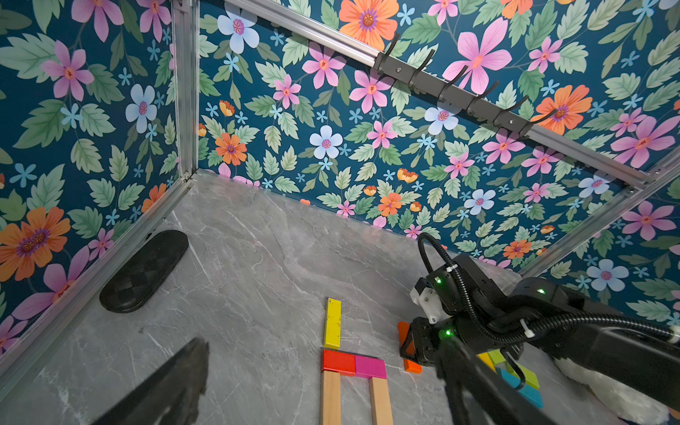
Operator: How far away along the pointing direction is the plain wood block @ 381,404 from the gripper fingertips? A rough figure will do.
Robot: 15 centimeters
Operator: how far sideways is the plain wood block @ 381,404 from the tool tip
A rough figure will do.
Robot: 9 centimeters to the right
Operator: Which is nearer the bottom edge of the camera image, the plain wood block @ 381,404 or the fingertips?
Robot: the plain wood block @ 381,404
